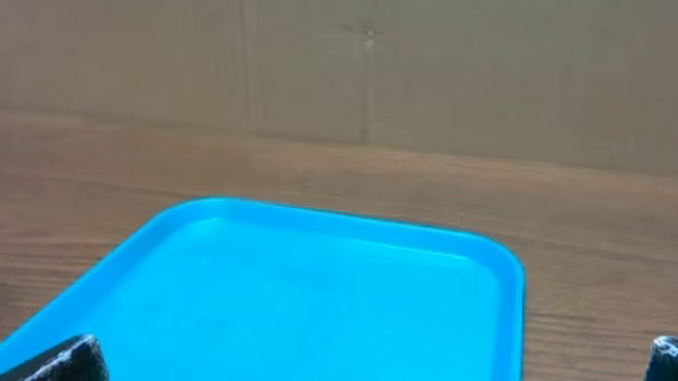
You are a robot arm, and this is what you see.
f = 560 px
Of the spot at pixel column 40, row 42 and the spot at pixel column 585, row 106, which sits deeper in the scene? spot at pixel column 40, row 42
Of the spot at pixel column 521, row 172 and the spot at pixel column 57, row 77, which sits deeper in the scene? spot at pixel column 57, row 77
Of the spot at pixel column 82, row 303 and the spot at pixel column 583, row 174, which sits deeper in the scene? spot at pixel column 583, row 174
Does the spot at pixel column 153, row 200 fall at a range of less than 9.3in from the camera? no
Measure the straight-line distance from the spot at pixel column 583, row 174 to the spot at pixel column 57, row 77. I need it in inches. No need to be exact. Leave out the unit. 26
